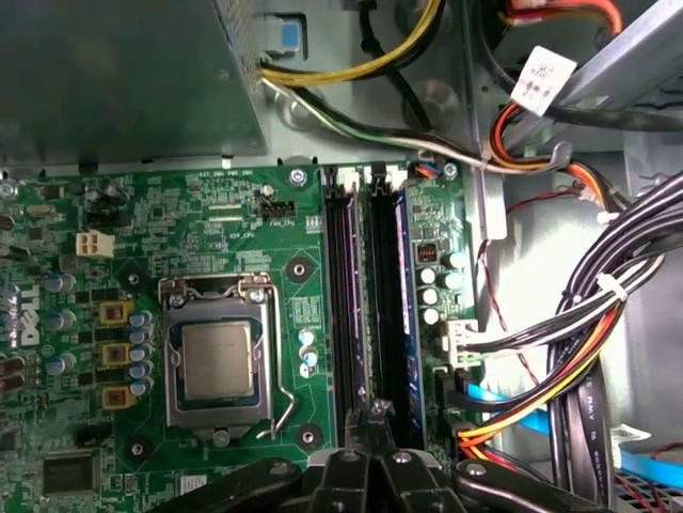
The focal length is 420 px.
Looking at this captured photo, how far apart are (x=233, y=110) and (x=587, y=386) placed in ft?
0.535

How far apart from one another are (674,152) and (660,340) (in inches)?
4.34

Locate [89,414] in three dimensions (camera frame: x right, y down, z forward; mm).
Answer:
(-111, 67, 186)

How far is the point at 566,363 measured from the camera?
14.9 centimetres

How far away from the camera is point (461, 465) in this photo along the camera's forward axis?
10.1cm

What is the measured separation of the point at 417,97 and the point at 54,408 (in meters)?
0.226

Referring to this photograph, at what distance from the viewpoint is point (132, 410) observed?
187mm

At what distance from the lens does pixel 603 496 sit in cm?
13.4

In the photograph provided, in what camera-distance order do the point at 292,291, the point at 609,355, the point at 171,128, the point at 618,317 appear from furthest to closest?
the point at 609,355
the point at 292,291
the point at 171,128
the point at 618,317

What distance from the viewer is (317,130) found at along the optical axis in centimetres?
21.2

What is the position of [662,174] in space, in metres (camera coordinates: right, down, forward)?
(0.123, -0.034, 0.160)

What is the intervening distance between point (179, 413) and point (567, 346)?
0.159 meters

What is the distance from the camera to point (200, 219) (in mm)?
196

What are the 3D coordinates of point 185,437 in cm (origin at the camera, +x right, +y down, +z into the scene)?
(-6.9, 7.8, 18.7)

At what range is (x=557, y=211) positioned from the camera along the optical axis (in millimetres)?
220

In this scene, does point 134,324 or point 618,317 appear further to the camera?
point 134,324

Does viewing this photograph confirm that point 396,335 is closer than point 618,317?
No

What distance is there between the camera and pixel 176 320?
187mm

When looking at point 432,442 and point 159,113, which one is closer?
point 159,113

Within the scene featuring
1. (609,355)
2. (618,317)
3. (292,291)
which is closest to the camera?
(618,317)

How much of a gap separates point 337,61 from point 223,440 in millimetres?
191

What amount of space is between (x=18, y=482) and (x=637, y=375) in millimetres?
299

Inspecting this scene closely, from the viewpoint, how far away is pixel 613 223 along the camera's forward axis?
0.156 metres
